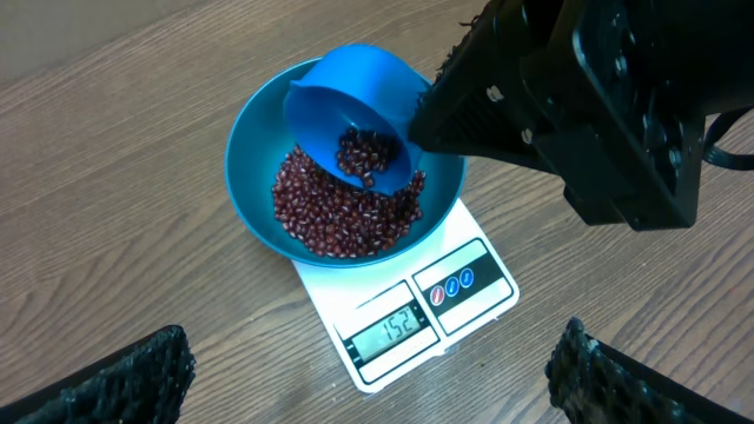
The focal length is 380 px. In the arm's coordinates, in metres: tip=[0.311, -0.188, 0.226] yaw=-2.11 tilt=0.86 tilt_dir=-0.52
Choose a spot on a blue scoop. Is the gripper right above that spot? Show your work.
Blue scoop: pixel (359, 90)
Spot straight below the gripper: (378, 366)
Offset right in the picture ≈ -0.010 m
Offset up in the picture ≈ 0.120 m
Picture right, in the arm's axes = (cos(yaw), sin(yaw)) = (cos(-2.11), sin(-2.11)) = (-0.513, -0.858)
Picture up, in the arm's axes = (-sin(yaw), cos(yaw)) = (0.858, -0.513)
Move = offset right * picture right + offset up * picture up = -0.010 * (-0.513, -0.858) + 0.120 * (0.858, -0.513) = (0.108, -0.053) m
Target = tip + move = (0.311, -0.188) + (0.108, -0.053) = (0.419, -0.241) m
Distance to move = sqrt(0.108^2 + (-0.053)^2) = 0.120 m
Lined up (within 0.02 m)? 0.120 >= 0.02, so no
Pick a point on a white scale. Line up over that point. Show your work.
White scale: pixel (402, 305)
Spot straight below the gripper: (378, 366)
Offset right in the picture ≈ 0.018 m
Offset up in the picture ≈ 0.046 m
Picture right, in the arm's axes = (cos(yaw), sin(yaw)) = (cos(-2.11), sin(-2.11)) = (-0.513, -0.858)
Picture up, in the arm's axes = (-sin(yaw), cos(yaw)) = (0.858, -0.513)
Move = offset right * picture right + offset up * picture up = 0.018 * (-0.513, -0.858) + 0.046 * (0.858, -0.513) = (0.030, -0.039) m
Target = tip + move = (0.311, -0.188) + (0.030, -0.039) = (0.341, -0.227) m
Distance to move = sqrt(0.030^2 + (-0.039)^2) = 0.049 m
Already lined up (within 0.02 m)? 0.049 >= 0.02, so no
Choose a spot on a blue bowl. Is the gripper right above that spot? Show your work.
Blue bowl: pixel (260, 143)
Spot straight below the gripper: (378, 366)
Offset right in the picture ≈ -0.094 m
Offset up in the picture ≈ 0.159 m
Picture right, in the arm's axes = (cos(yaw), sin(yaw)) = (cos(-2.11), sin(-2.11)) = (-0.513, -0.858)
Picture up, in the arm's axes = (-sin(yaw), cos(yaw)) = (0.858, -0.513)
Move = offset right * picture right + offset up * picture up = -0.094 * (-0.513, -0.858) + 0.159 * (0.858, -0.513) = (0.185, -0.001) m
Target = tip + move = (0.311, -0.188) + (0.185, -0.001) = (0.496, -0.189) m
Distance to move = sqrt(0.185^2 + (-0.001)^2) = 0.185 m
Lined up (within 0.02 m)? 0.185 >= 0.02, so no
